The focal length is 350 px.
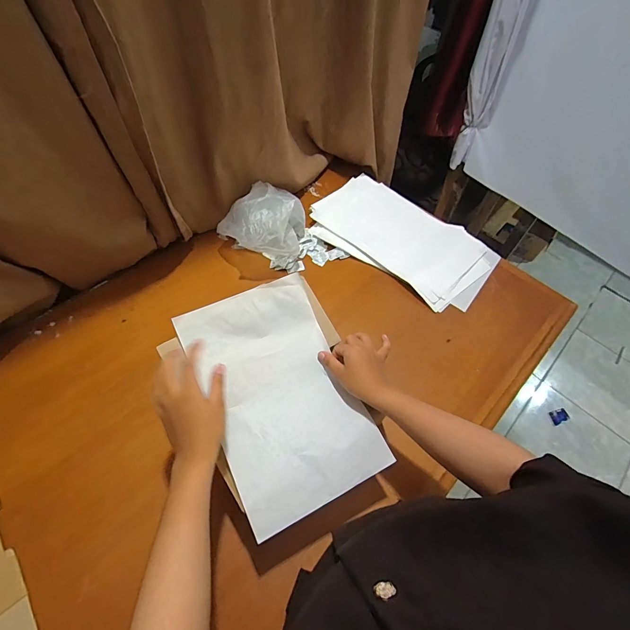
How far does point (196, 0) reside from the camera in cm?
48.8

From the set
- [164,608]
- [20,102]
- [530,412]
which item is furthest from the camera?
[530,412]

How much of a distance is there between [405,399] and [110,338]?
576 millimetres

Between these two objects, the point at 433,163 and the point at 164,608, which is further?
the point at 433,163

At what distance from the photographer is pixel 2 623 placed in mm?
452

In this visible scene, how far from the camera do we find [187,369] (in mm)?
430

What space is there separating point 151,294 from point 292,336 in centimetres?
38.1

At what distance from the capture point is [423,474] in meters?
0.57

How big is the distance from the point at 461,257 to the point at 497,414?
15.14 inches

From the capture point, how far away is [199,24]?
0.51 metres

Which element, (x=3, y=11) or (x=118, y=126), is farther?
(x=118, y=126)

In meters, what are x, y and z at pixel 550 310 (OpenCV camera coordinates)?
(0.521, -0.009, 0.763)

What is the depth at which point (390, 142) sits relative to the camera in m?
0.96

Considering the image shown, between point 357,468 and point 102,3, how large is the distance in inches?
27.09

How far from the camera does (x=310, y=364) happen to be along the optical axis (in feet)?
1.87

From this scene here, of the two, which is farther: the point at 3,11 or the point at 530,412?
the point at 530,412

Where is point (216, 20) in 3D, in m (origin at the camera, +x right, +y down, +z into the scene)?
(-0.147, -0.440, 0.516)

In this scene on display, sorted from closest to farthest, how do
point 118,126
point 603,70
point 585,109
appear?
1. point 118,126
2. point 603,70
3. point 585,109

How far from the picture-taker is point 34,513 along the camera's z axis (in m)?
0.52

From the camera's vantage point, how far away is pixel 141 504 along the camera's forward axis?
1.845 ft

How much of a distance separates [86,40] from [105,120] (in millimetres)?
104

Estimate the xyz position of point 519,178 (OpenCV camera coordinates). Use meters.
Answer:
(0.733, -0.492, 1.240)

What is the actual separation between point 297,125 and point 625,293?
172.9 cm
